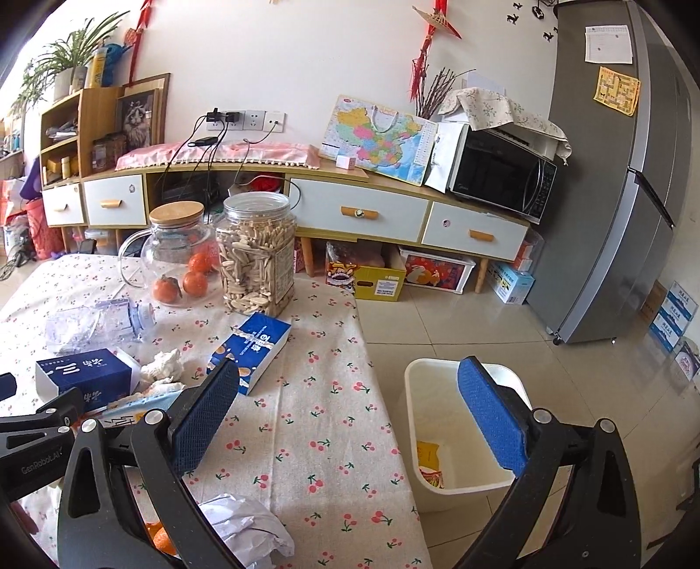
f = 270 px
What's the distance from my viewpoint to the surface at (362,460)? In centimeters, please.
21.9 cm.
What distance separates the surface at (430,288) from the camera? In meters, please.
1.131 m.
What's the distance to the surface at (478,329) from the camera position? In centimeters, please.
95.2 cm.
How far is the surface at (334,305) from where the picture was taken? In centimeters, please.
41.1 cm.
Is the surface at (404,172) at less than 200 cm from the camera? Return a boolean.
True
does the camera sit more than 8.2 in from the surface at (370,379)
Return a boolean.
True
